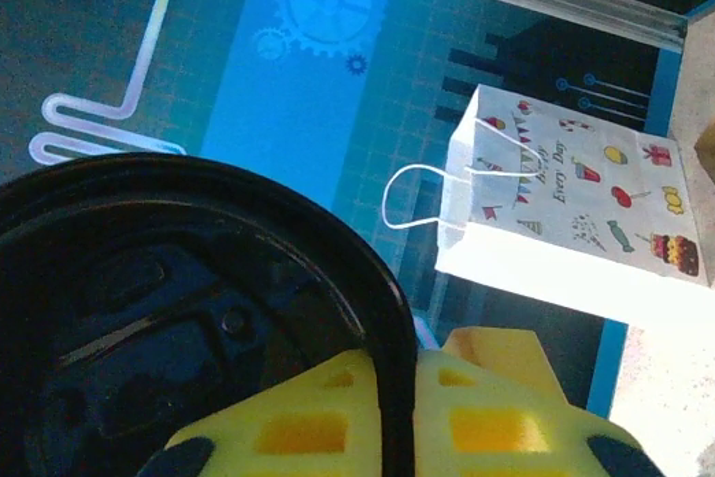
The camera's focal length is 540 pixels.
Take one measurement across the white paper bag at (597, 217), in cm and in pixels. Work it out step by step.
Real span ~ 35.7 cm
Edge pixels: (415, 164), (697, 247)
Span in the image = sqrt((697 - 415)**2 + (247 - 164)**2) = 294 px
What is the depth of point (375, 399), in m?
0.073
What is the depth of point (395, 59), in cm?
76.4
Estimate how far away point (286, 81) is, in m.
0.745
